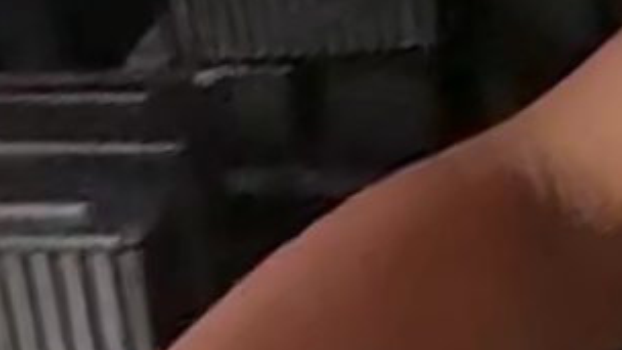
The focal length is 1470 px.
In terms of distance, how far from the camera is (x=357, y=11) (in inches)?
42.62

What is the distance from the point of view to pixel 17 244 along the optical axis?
27.61 inches

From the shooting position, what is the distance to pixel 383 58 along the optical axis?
1.097 metres

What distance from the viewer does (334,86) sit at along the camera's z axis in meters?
1.105

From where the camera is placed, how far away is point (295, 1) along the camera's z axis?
1.071 metres

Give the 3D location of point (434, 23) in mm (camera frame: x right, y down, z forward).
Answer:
(92, -113, 1090)

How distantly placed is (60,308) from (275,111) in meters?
0.421

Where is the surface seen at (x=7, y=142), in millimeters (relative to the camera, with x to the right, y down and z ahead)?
(-159, -17, 784)

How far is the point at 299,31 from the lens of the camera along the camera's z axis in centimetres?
108.4

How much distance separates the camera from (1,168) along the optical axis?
2.525ft

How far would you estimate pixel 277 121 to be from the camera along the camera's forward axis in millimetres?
1092

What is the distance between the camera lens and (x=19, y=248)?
699 millimetres

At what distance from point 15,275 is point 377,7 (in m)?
0.456

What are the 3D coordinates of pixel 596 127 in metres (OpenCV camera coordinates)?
(0.071, -0.012, 0.360)
